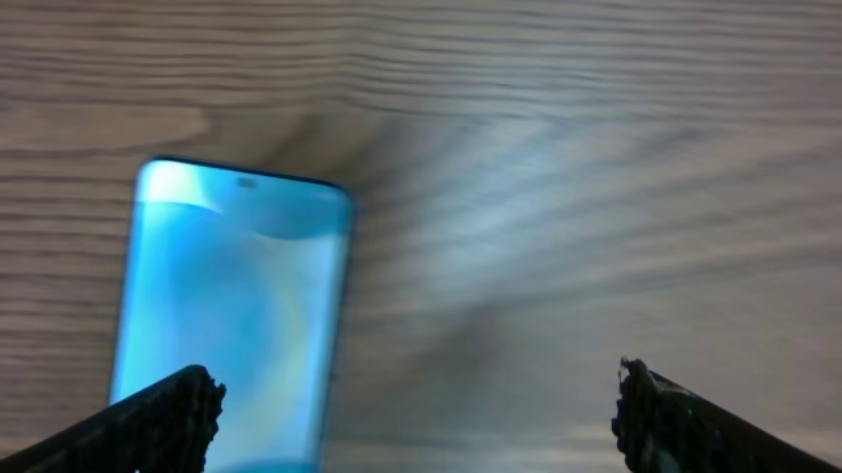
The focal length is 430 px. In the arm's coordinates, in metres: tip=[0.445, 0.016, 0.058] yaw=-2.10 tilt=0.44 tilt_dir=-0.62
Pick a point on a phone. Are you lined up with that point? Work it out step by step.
Phone: at (241, 238)
Spot straight below the gripper: (411, 323)
Gap right in the image ≈ -0.060 m
Gap up in the image ≈ 0.032 m
Image right, in the arm's axes = (cos(yaw), sin(yaw)) = (cos(-2.10), sin(-2.10)) = (-0.505, -0.863)
Image up, in the arm's axes = (-sin(yaw), cos(yaw)) = (0.863, -0.505)
Move = gap right × image right + gap up × image up = -0.060 × (-0.505, -0.863) + 0.032 × (0.863, -0.505) = (0.058, 0.036) m
Target = tip + move = (0.445, 0.016) + (0.058, 0.036) = (0.503, 0.052) m
Distance to move = √(0.058² + 0.036²) = 0.068 m
Lined up (within 0.02 m)? 0.068 ≥ 0.02, so no
